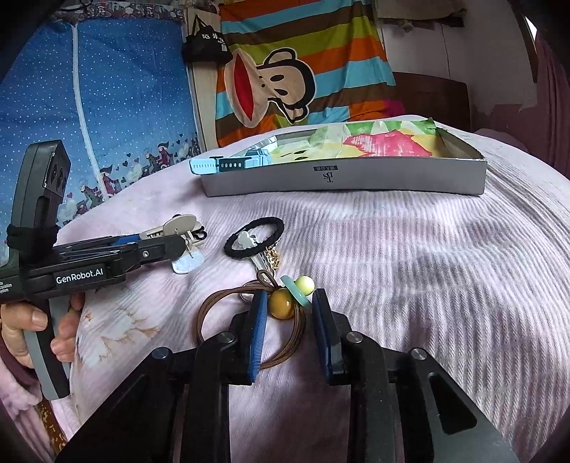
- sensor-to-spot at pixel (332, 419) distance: 7 centimeters
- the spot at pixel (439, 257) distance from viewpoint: 11 centimeters
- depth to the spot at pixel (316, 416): 7 centimeters
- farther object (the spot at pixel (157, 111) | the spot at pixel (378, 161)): the spot at pixel (157, 111)
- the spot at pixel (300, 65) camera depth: 122 centimeters
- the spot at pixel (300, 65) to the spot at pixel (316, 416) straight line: 178 centimeters
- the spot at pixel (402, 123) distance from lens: 32 centimeters
